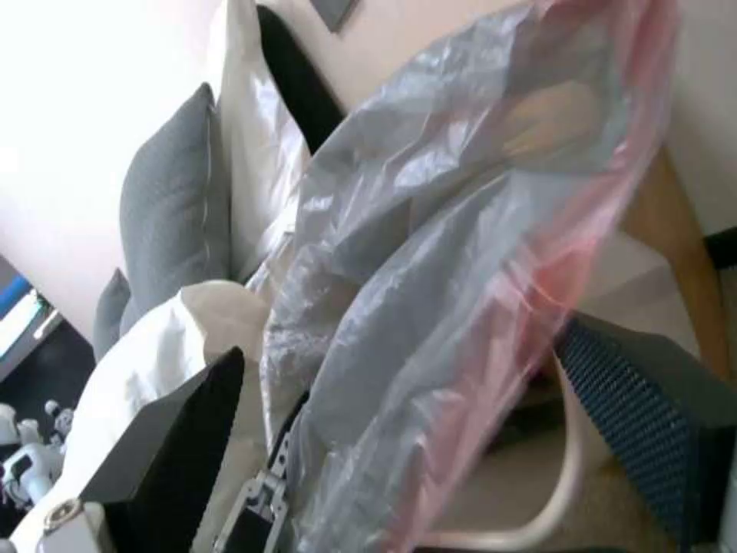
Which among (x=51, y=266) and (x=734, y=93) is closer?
(x=734, y=93)

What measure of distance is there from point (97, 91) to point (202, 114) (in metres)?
0.77

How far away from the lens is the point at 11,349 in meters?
3.28

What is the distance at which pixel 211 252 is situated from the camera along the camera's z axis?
674mm

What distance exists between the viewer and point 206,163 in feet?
2.25

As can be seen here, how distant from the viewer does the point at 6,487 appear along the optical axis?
57.09 inches

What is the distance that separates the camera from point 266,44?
0.78 meters

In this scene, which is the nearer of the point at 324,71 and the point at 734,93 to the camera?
the point at 734,93

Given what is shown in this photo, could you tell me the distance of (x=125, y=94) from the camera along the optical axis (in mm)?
1122

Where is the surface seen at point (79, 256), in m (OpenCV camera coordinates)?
(-1.596, -0.106, 2.013)

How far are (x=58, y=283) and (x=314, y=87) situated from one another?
254.3cm

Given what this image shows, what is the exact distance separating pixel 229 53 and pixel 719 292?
93.3 centimetres

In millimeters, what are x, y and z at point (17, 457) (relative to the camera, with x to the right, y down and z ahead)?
(-1428, 533, 1484)

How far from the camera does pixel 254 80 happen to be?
75.2cm

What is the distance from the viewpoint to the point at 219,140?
72.0 centimetres

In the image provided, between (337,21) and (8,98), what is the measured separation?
61.58 inches

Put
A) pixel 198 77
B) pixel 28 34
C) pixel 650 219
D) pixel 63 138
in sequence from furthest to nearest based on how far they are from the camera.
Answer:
pixel 63 138, pixel 28 34, pixel 198 77, pixel 650 219
